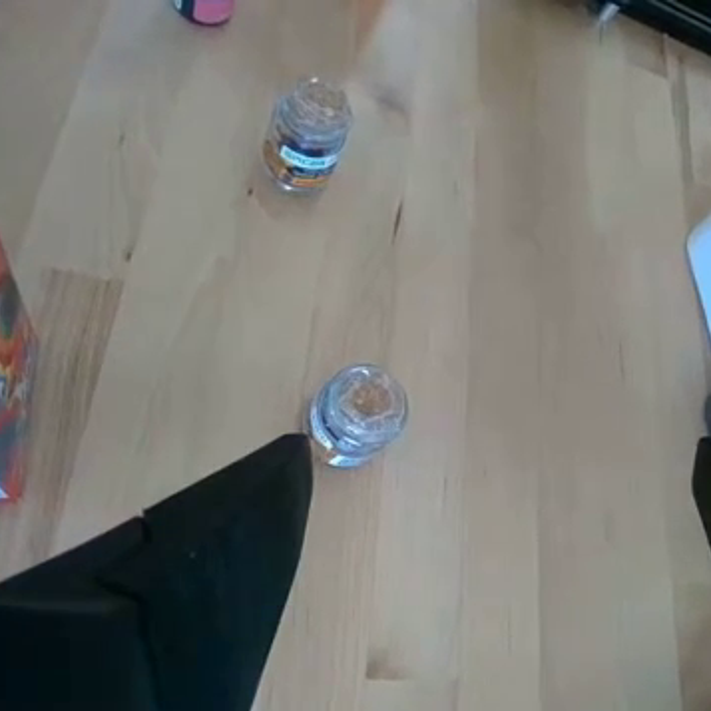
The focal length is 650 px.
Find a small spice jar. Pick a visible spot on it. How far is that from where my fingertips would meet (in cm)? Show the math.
Where the fingertips would meet: pixel (510, 465), depth ≈ 10.9 cm
Small spice jar: pixel (307, 130), depth ≈ 33.2 cm
Ahead = object depth − fingertip depth = 33.2 − 10.9 = 22.3 cm
Right of the fingertips ≈ -8.3 cm
Down from the fingertips ≈ -13.4 cm
Distance = √(ahead² + right² + down²) = √(22.3² + (-8.3)² + (-13.4)²) = 27.3 cm
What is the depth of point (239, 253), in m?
0.348
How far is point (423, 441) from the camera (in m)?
0.354
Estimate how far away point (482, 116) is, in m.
0.460
